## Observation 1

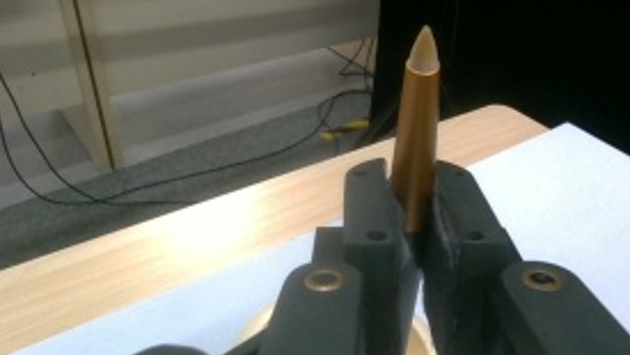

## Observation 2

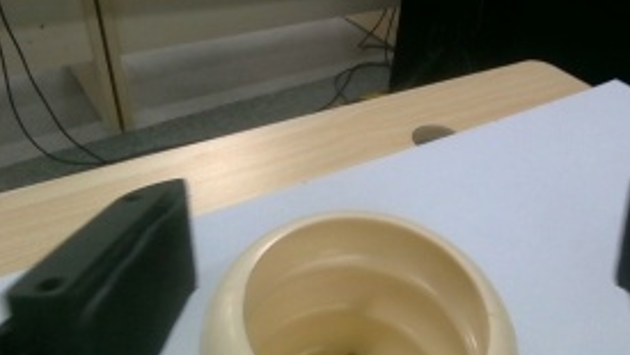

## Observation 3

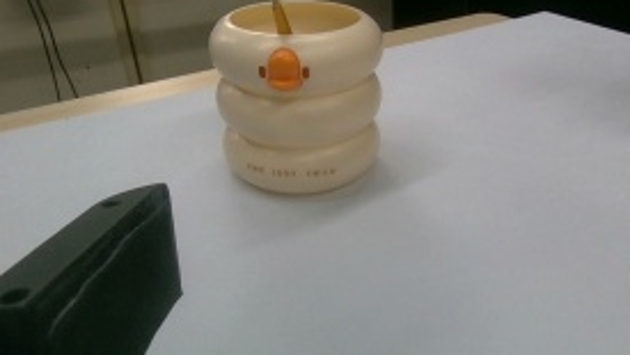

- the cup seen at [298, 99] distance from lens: 27.3 cm
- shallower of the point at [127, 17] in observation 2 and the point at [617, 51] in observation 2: the point at [617, 51] in observation 2
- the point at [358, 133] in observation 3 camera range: 30.3 cm
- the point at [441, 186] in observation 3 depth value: 31.3 cm
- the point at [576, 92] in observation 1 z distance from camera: 113.1 cm
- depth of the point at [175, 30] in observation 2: 141.7 cm
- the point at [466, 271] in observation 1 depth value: 7.6 cm
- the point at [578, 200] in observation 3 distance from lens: 29.3 cm
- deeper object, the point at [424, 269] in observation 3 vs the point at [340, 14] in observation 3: the point at [340, 14] in observation 3
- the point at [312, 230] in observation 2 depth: 18.1 cm
